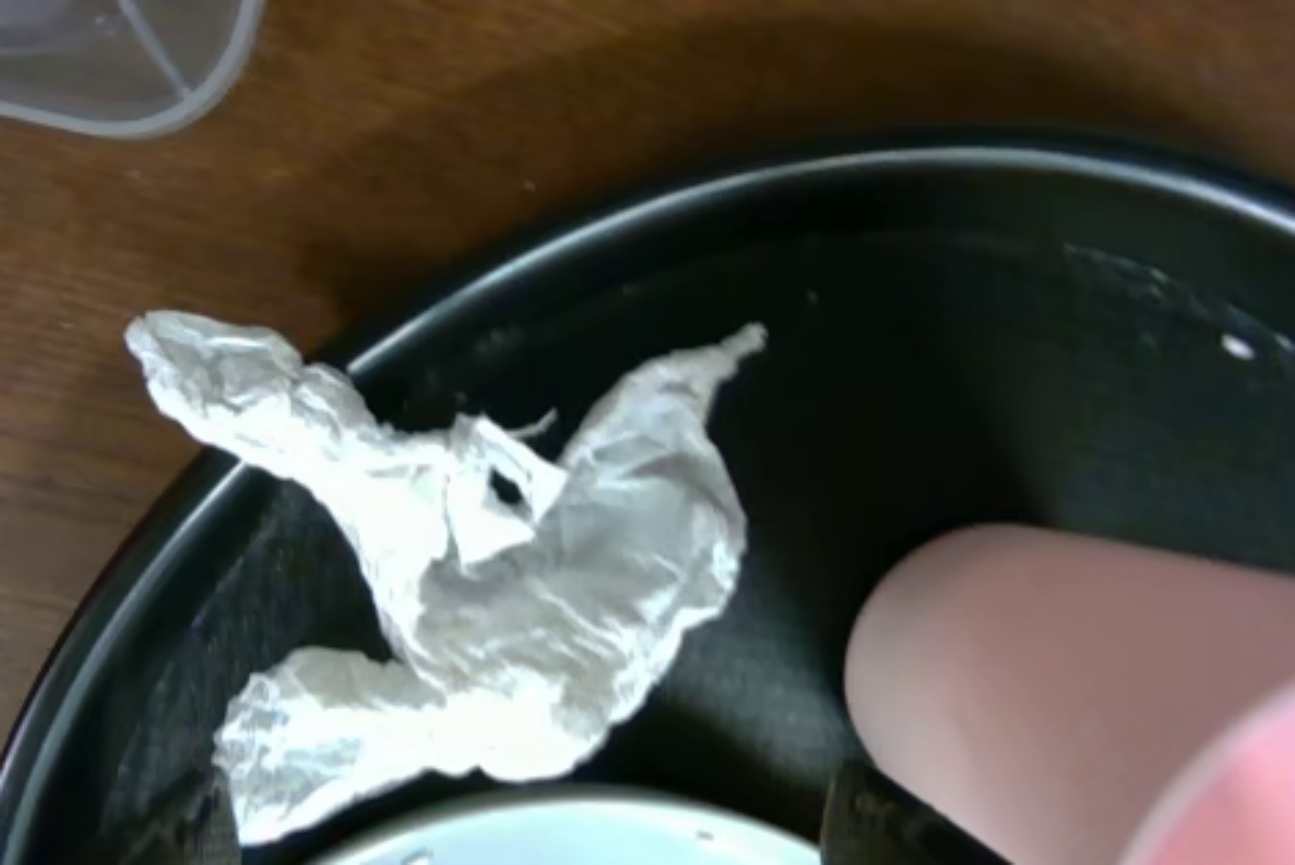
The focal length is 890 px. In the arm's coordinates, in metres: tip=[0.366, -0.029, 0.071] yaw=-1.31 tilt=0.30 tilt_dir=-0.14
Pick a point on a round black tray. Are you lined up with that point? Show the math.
Round black tray: at (1013, 289)
Where the gripper would land: (494, 650)
Gap right in the image ≈ 0.102 m
Gap up in the image ≈ 0.060 m
Image right, in the arm's axes = (cos(yaw), sin(yaw)) = (cos(-1.31), sin(-1.31)) = (0.258, -0.966)
Image up, in the arm's axes = (-sin(yaw), cos(yaw)) = (0.966, 0.258)
Move = gap right * image right + gap up * image up = 0.102 * (0.258, -0.966) + 0.060 * (0.966, 0.258) = (0.084, -0.083) m
New position = tip + move = (0.366, -0.029) + (0.084, -0.083) = (0.450, -0.112) m
Length of the move = sqrt(0.084^2 + (-0.083)^2) = 0.118 m
Lined up (within 0.02 m)? 0.118 >= 0.02, so no
